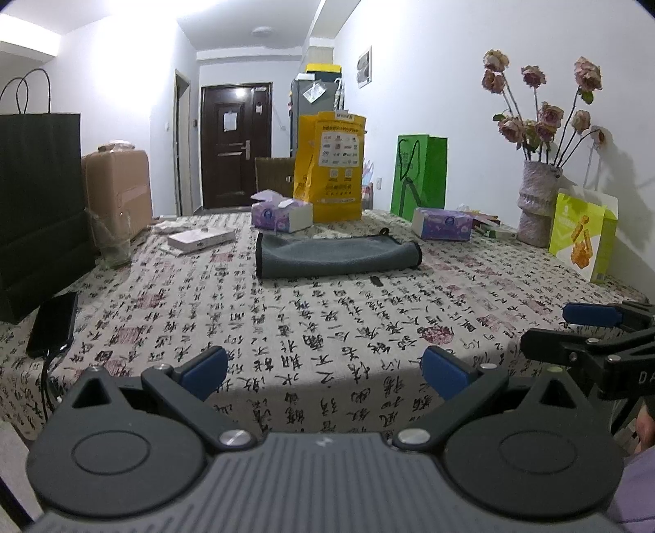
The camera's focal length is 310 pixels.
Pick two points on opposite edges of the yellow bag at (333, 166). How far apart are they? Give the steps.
True span ≈ 19.3 cm
Edges: (294, 165), (362, 168)
Apparent span = √((362 - 294)² + (168 - 165)²) = 68 px
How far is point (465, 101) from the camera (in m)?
1.108
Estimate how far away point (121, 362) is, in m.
0.264
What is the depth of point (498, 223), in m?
0.844
